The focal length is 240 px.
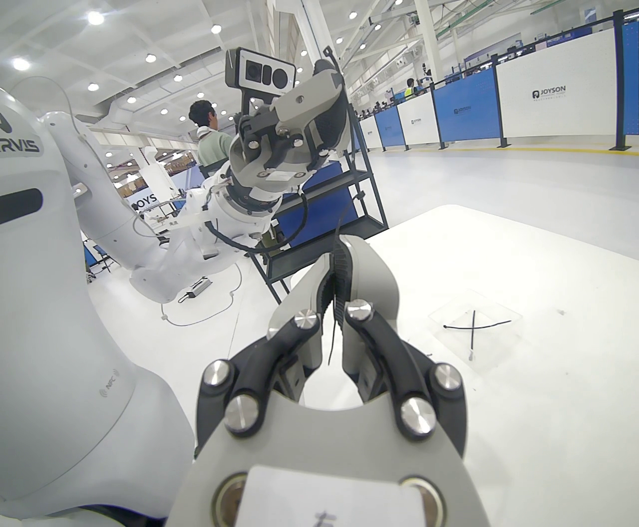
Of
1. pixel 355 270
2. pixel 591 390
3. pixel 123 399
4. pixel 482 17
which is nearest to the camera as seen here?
pixel 355 270

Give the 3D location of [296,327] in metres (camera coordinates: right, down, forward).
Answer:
(-0.011, 0.026, 0.084)

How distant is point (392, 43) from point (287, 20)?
7.362ft

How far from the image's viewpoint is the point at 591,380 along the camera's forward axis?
258mm

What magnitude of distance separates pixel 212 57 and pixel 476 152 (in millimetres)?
5416

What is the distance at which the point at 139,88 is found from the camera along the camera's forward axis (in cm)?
463.9

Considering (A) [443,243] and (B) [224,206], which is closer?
(B) [224,206]

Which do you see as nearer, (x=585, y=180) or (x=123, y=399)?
(x=123, y=399)

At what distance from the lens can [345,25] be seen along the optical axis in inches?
184.67

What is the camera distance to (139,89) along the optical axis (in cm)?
463.6

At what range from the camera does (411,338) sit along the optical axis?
0.407 metres

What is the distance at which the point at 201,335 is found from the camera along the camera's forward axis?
6.867 feet

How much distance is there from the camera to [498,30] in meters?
3.860

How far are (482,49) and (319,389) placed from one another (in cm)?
615.5

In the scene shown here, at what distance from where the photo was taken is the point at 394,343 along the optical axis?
0.077 m

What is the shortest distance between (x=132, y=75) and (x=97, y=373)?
622.2 cm

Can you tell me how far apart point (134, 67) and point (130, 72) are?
6.70 inches

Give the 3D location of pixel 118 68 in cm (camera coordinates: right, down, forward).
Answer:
(-373.9, -330.3, 372.8)

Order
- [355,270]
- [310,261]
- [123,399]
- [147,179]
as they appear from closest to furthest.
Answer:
[355,270] → [123,399] → [310,261] → [147,179]

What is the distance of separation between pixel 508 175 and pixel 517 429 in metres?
2.810

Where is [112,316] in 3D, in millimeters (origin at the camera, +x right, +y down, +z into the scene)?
(-3035, 852, 3096)

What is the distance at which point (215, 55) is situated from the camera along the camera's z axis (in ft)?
15.202

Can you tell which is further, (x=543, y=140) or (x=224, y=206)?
(x=543, y=140)
